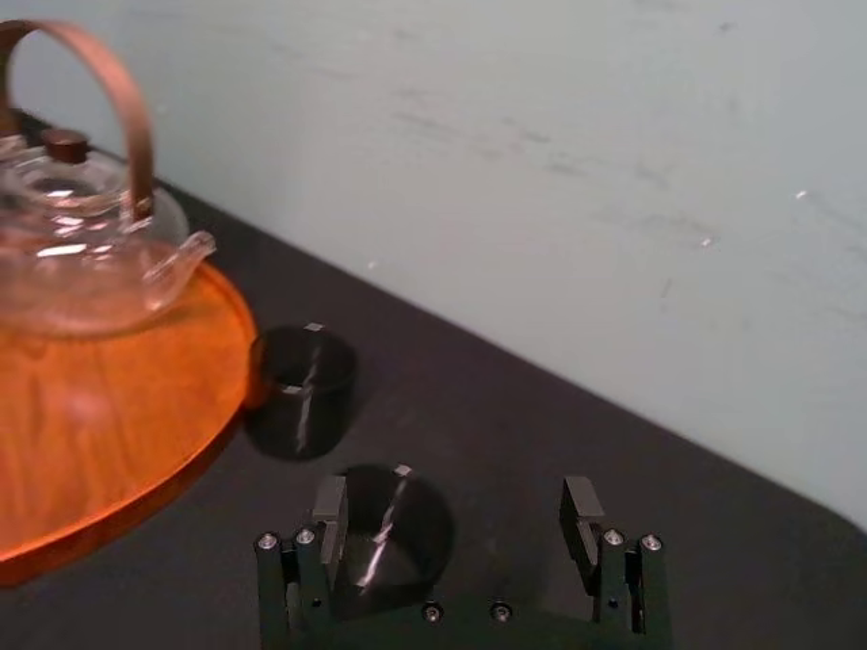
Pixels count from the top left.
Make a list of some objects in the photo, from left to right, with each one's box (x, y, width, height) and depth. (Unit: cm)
- round wooden tray: [0, 264, 255, 321]; 30.1 cm
- clear glass teapot: [0, 20, 214, 316]; 33.6 cm
- black glass cup: [245, 324, 113, 136]; 29.7 cm
- black glass cup: [332, 466, 125, 154]; 28.9 cm

